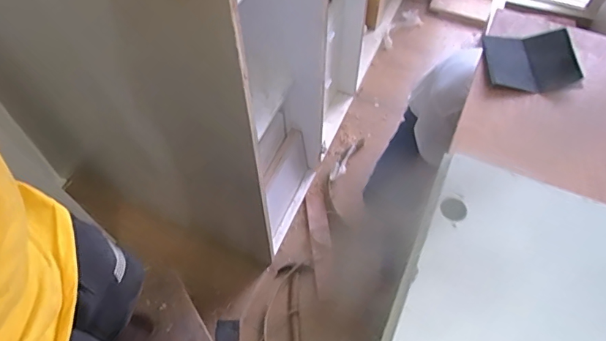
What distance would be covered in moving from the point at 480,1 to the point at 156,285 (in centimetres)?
174.9

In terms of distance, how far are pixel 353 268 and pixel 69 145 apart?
98.8 centimetres

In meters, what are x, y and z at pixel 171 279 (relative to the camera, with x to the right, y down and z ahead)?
(-0.374, 0.311, 1.280)

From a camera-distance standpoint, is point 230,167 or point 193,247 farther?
point 193,247

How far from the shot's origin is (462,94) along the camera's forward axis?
100.9 centimetres

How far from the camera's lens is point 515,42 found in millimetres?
806

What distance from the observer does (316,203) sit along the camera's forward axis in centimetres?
156.6

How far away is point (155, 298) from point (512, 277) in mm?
974

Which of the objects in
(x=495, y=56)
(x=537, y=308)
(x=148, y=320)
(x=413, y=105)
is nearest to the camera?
(x=537, y=308)

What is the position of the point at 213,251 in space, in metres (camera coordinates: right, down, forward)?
(-0.296, 0.267, 1.487)

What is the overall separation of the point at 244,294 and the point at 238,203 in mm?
375

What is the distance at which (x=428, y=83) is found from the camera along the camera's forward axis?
4.231ft

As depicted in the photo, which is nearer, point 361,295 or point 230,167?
point 230,167

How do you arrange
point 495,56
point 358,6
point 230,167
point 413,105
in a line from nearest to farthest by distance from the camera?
point 495,56, point 230,167, point 413,105, point 358,6

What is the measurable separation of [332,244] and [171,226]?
0.542 metres

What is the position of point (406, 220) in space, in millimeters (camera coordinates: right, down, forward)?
(318, 154, 1382)

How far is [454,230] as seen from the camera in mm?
589

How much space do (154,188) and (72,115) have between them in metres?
0.339

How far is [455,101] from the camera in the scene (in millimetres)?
1006

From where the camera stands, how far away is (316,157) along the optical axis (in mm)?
1625

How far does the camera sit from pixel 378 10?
6.456 ft

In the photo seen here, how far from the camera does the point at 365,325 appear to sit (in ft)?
4.356

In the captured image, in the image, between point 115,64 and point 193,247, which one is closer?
point 115,64
